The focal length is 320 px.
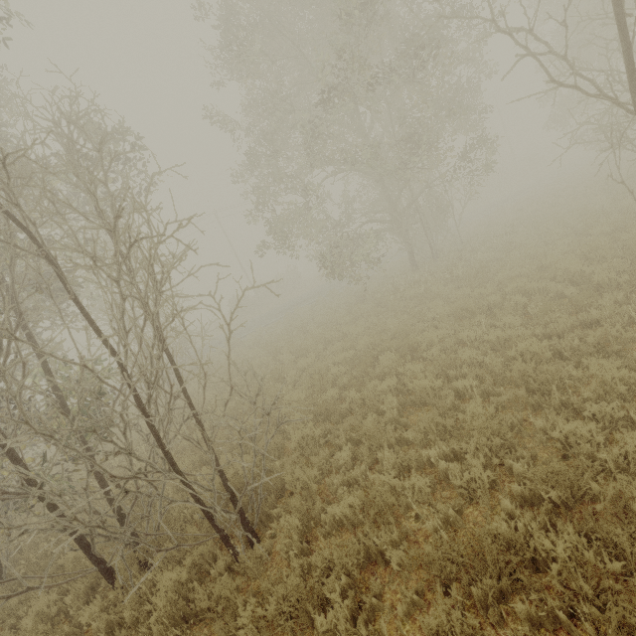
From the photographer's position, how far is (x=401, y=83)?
13.7m

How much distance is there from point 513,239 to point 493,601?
14.1 metres

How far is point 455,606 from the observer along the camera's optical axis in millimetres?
2953

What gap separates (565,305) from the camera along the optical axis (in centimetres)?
705

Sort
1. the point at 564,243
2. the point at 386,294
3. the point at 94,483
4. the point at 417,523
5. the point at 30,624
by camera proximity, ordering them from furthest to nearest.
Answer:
the point at 386,294
the point at 564,243
the point at 94,483
the point at 30,624
the point at 417,523

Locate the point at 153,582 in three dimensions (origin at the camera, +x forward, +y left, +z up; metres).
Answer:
(4.87, 2.52, -4.06)

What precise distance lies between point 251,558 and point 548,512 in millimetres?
3578

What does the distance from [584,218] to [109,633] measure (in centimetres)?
1721

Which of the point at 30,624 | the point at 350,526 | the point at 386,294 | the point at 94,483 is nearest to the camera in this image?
the point at 350,526

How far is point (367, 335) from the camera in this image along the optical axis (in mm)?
10945

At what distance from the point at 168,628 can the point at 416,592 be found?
10.6ft

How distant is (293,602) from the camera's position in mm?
3529

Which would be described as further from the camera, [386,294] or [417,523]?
[386,294]

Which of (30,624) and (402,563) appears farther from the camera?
(30,624)

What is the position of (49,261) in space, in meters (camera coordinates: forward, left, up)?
(4.02, 3.39, 0.71)

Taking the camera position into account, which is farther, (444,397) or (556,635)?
(444,397)

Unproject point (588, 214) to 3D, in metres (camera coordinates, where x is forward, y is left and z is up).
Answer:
(11.97, -10.19, 3.91)

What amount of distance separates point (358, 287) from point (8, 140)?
55.8 feet

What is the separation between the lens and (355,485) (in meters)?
4.95

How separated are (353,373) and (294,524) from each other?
470 centimetres

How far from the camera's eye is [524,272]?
10227mm

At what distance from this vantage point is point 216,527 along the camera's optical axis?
4.61 meters
